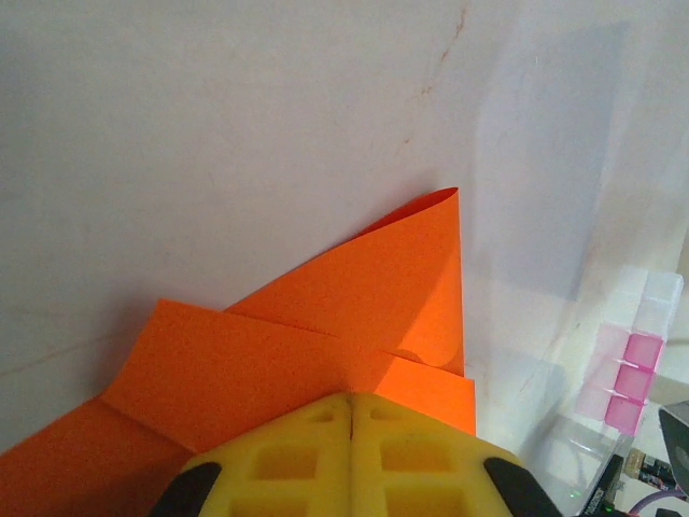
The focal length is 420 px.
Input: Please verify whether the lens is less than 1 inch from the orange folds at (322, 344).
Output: no
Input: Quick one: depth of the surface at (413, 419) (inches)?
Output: 3.0 inches
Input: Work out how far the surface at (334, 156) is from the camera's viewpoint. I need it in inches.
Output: 3.0 inches
